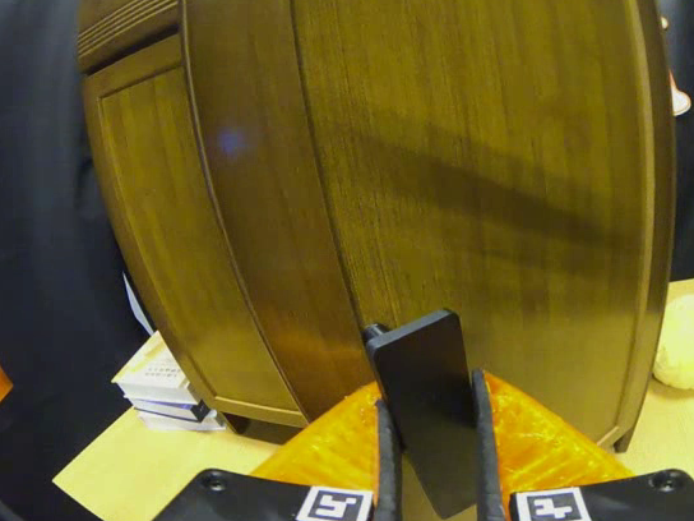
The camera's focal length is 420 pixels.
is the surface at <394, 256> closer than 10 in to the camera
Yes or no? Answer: Yes.
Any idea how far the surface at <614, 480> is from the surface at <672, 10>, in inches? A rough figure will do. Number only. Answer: 48
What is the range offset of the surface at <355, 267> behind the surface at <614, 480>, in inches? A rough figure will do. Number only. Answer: 4
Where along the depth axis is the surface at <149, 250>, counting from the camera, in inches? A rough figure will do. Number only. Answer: 17
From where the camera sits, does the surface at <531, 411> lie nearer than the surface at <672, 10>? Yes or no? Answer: Yes.
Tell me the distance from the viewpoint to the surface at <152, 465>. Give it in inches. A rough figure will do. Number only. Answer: 23
